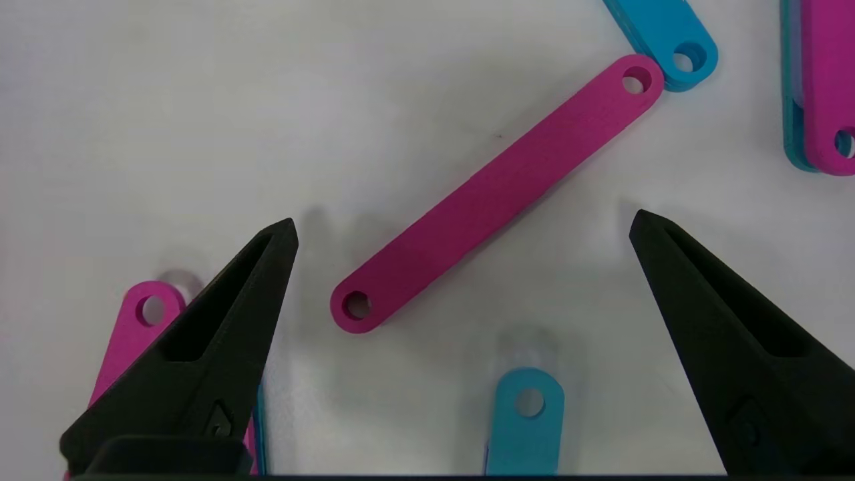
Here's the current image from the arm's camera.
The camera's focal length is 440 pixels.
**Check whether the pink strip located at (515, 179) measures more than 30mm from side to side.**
no

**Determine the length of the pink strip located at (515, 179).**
128mm

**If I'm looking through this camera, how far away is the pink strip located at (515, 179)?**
135mm

